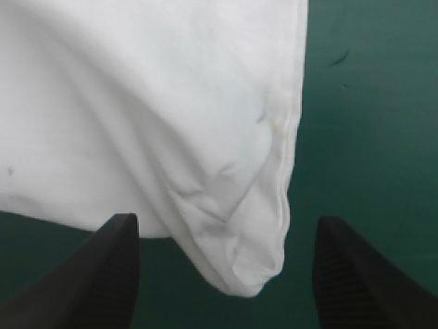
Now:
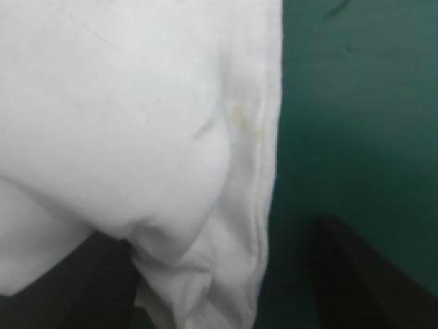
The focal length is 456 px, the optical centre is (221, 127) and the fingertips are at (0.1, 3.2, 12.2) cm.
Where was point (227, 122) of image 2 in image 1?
[269, 122]
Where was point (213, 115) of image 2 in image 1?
[264, 113]
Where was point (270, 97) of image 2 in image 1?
[293, 113]
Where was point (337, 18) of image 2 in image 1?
[338, 66]
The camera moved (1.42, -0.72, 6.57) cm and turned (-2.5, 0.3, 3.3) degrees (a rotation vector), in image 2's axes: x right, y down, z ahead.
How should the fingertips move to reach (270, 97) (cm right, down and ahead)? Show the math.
In image 1: (293, 113)
Lens distortion: small
With the camera's turn undone = (293, 113) rotated by (2.5, -0.3, -3.3) degrees = (289, 89)
Parallax in x = 289 - 270 = 19 px
Pixels from centre = 289 - 221 = 68 px
Depth = (focal length * move right - pixels from centre * move ahead) / parallax = (456 * 1.42 - 68 * 6.57) / 19 = (647.52 - 446.76) / 19 = 200.76 / 19 = 10.6 cm
Right of the camera = (x - centre x) * depth / focal length = (270 - 221) * 10.6 / 456 = 1.1 cm
Down from the camera = (y - centre y) * depth / focal length = (97 - 127) * 10.6 / 456 = -0.7 cm
Offset = (right, down, depth) - fingertips = (1.1, -0.7, 10.6) - (0.1, 3.2, 12.2) = (1.0, -3.9, -1.6) cm
Would closing now pinch that exact spot? no
